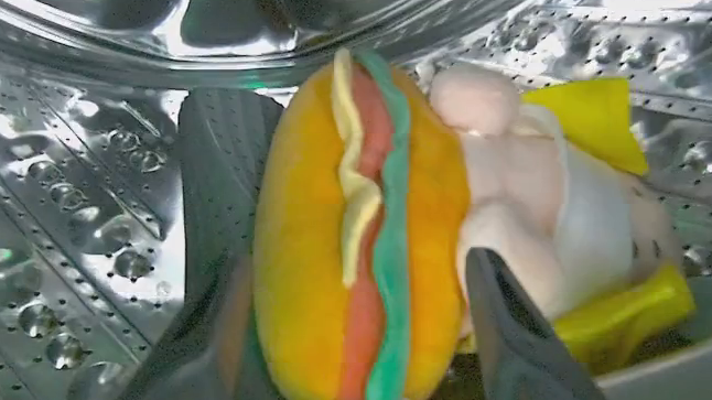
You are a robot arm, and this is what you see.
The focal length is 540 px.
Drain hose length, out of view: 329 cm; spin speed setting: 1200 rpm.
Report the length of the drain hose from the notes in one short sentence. The drain hose is 329 cm long.
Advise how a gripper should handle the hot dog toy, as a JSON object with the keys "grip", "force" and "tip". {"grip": "across the sides of the bun", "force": "gentle to moderate", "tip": "let the soft body compress, then lift slowly so it doesn't snag on nearby items"}
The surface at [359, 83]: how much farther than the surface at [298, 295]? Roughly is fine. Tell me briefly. Relative to the surface at [298, 295], the surface at [359, 83] is further back by 21 mm.
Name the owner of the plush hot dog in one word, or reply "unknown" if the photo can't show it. Unknown
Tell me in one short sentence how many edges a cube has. A cube has 12 edges.
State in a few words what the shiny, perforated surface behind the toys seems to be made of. Shiny metal, likely stainless steel
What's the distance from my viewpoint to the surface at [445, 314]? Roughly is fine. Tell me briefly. Seen from the camera, the surface at [445, 314] lies at a depth of 128 mm.
